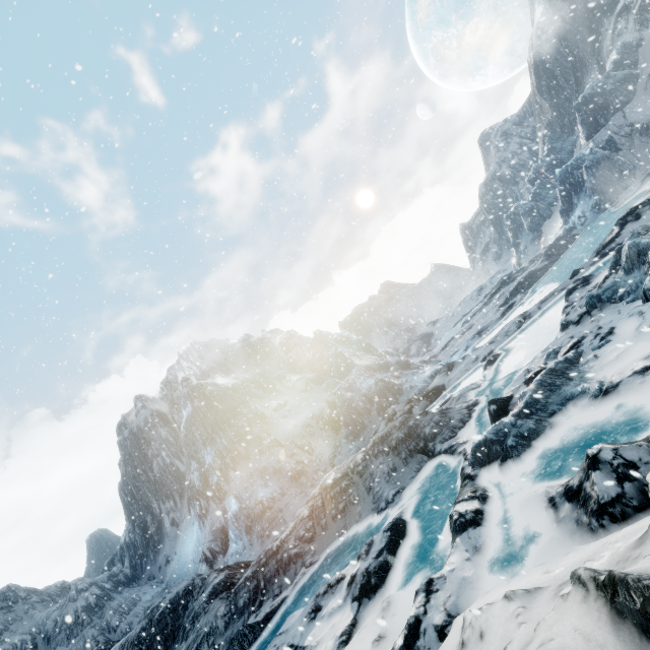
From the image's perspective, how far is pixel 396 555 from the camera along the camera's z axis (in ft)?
25.3

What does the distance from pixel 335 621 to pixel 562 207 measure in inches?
1681

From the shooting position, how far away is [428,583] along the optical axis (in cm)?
553

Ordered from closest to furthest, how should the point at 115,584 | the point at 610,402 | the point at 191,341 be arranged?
the point at 610,402 → the point at 115,584 → the point at 191,341

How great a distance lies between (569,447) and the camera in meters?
6.55

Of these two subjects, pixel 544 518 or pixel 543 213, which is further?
pixel 543 213

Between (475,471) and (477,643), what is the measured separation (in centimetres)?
473

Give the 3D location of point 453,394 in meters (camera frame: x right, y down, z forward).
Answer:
(6.73, 3.64, 17.02)

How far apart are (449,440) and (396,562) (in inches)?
193

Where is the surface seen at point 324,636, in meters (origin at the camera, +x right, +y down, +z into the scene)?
(-0.01, 6.70, 7.00)

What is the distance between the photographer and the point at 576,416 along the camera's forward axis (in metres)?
6.85

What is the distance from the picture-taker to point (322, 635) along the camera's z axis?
7117 millimetres

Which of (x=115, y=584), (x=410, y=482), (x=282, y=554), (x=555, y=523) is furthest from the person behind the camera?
(x=115, y=584)

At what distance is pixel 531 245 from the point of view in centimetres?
4544

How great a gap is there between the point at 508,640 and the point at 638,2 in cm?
5735

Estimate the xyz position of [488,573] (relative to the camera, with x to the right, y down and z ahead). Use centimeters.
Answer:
(263, 401, 525)

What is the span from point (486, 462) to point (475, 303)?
68006 millimetres

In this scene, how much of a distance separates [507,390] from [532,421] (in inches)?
148

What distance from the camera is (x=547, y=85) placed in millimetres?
49281

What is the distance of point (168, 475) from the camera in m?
41.1

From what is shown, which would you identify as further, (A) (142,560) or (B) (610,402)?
(A) (142,560)

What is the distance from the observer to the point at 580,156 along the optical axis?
113 ft

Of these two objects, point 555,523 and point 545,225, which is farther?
point 545,225
